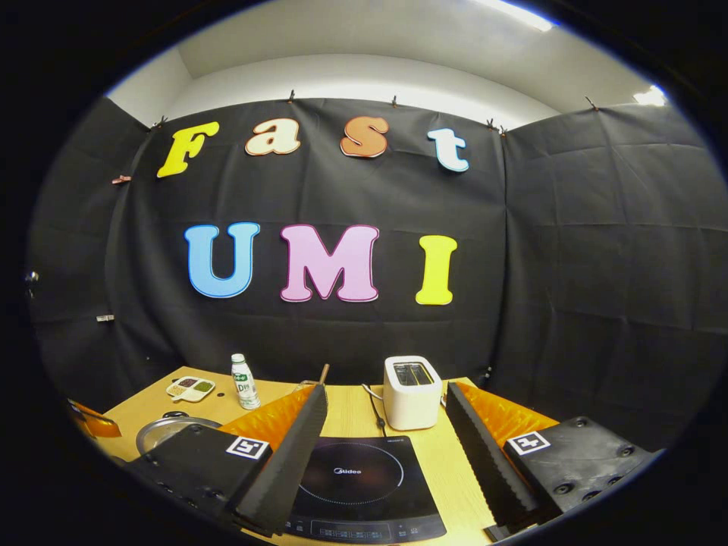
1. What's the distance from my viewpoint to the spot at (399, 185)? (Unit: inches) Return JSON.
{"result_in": 37.9}
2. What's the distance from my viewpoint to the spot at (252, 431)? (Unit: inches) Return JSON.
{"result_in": 3.1}
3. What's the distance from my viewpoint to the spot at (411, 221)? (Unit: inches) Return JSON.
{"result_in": 37.9}
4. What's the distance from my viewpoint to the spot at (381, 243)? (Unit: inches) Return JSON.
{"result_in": 37.1}
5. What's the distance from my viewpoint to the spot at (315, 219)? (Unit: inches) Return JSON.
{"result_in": 35.7}
